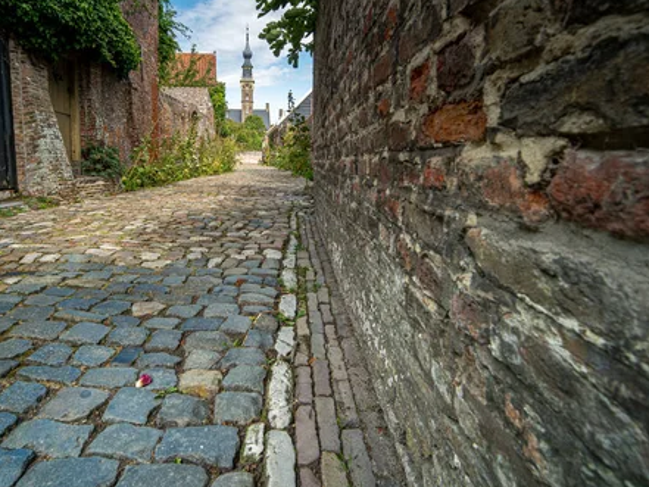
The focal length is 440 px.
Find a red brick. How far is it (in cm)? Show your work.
Location: (512, 192)
Edge pixels: (483, 171), (548, 217)
Size in pixels = √((548 − 483)² + (217 − 171)²) = 80 px
True size ≈ 9.0 cm
Depth = focal length × true size / size in pixels = 440 × 9.0 / 80 = 49.5 cm
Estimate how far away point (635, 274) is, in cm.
44.9
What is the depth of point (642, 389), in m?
0.445
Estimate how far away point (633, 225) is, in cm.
45.0
